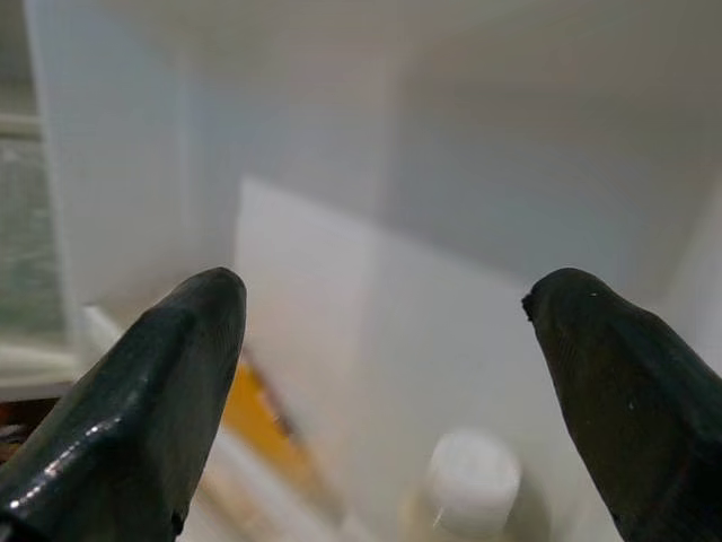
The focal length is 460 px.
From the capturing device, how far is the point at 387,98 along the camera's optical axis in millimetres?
219

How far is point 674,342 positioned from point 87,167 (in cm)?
33.4

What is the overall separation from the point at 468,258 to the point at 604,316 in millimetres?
132

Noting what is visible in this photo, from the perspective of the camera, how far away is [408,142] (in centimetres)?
22.1

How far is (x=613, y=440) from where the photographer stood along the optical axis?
0.239 ft

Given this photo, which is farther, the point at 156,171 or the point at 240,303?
the point at 156,171

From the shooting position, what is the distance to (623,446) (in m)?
0.070

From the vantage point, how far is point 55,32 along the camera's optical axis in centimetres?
26.3

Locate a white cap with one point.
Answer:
(473, 480)

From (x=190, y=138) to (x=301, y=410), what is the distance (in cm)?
20.7

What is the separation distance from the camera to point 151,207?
33.1cm

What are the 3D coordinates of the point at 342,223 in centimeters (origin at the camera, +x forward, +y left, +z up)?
(26.2, 0.8, 2.6)

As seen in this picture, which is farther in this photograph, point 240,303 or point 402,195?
point 402,195

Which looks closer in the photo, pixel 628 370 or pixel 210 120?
pixel 628 370

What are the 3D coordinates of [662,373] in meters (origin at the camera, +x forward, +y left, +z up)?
(0.063, -0.043, -0.015)

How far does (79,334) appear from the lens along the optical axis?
0.340m

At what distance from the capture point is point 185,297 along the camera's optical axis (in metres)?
0.078

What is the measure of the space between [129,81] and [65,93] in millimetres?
37
